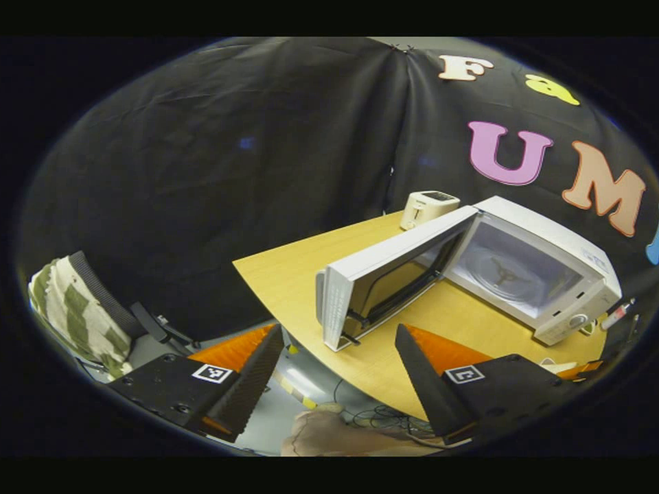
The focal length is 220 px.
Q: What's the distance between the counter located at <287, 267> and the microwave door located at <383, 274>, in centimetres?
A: Roughly 33 centimetres
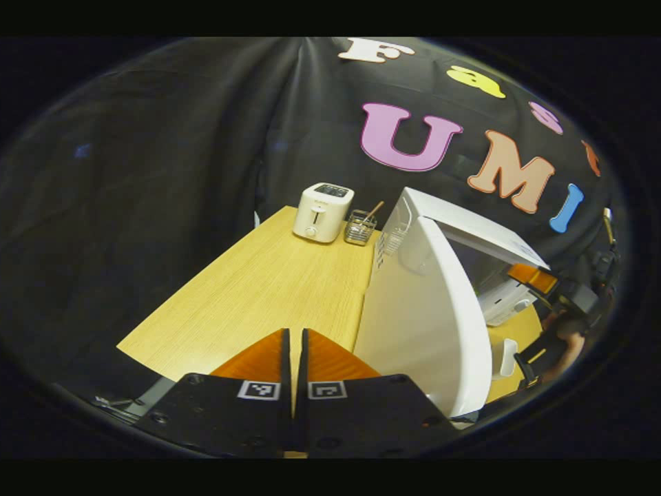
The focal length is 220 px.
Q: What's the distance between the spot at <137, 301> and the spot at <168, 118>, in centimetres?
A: Roughly 51 centimetres
